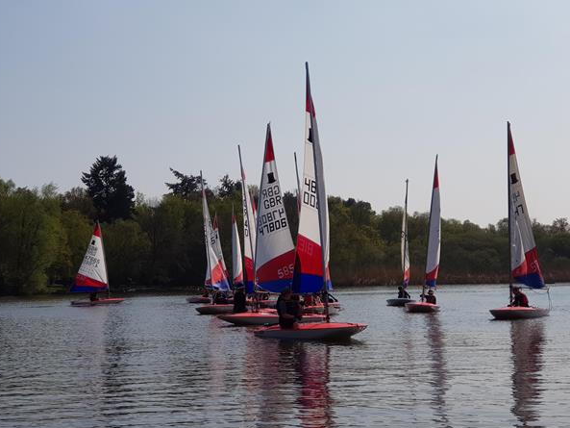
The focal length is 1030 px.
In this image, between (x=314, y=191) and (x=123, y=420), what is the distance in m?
20.7

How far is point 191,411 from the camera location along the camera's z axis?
2268 centimetres

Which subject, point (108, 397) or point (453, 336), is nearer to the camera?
point (108, 397)

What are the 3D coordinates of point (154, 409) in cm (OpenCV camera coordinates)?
(-292, 435, 2305)

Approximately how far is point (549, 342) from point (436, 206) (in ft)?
86.0

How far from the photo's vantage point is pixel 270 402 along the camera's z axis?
23899mm

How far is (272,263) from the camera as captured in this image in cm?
4544

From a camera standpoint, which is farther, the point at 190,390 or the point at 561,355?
the point at 561,355

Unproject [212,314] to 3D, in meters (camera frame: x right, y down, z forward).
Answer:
(-4.64, 6.50, 66.55)

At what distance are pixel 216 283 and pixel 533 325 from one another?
2754cm

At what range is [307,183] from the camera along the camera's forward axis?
4082 cm

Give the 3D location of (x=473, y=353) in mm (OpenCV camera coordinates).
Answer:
(6619, 4898, 36371)

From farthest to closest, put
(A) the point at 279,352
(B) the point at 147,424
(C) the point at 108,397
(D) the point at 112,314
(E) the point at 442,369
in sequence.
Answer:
1. (D) the point at 112,314
2. (A) the point at 279,352
3. (E) the point at 442,369
4. (C) the point at 108,397
5. (B) the point at 147,424

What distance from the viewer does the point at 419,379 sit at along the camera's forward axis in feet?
92.3

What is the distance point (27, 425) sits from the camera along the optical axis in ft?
69.2

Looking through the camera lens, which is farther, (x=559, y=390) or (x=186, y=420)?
(x=559, y=390)

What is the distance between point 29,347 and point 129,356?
705 centimetres

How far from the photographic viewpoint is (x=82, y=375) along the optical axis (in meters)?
30.9

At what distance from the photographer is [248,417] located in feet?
70.7

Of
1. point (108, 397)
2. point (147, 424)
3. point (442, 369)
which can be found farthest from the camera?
point (442, 369)

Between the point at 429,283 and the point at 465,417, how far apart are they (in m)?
45.1

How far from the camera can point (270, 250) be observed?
150 feet

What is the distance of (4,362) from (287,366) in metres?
10.5
